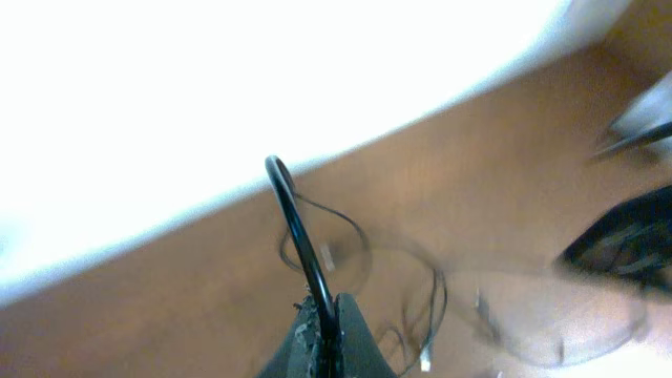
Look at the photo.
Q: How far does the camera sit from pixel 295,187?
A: about 606 millimeters
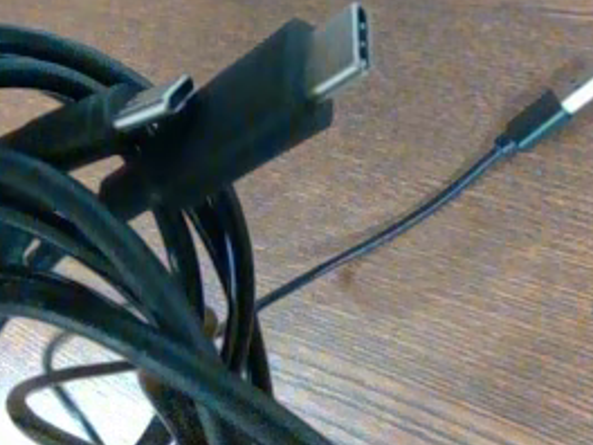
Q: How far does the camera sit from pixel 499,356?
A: about 229 millimeters
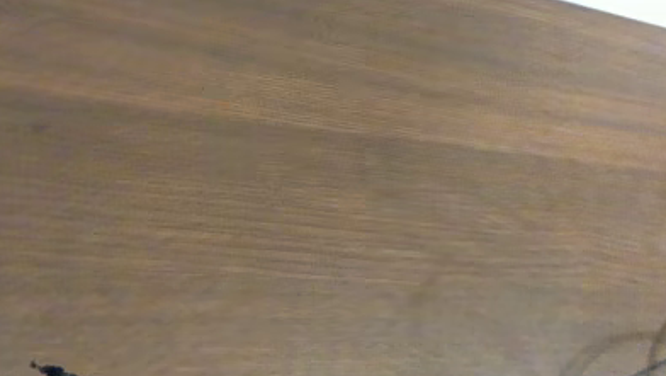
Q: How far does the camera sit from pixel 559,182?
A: about 443 millimeters
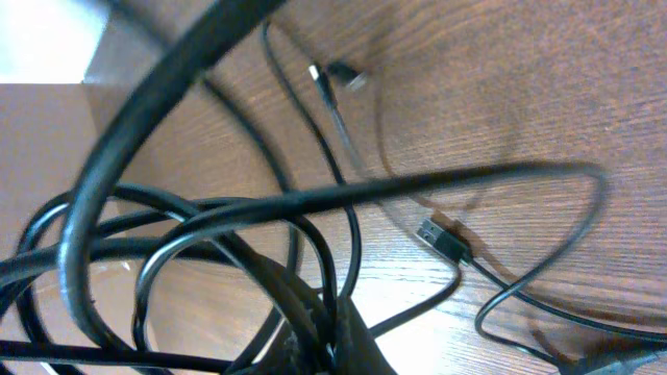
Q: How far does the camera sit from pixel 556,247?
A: about 162 millimeters
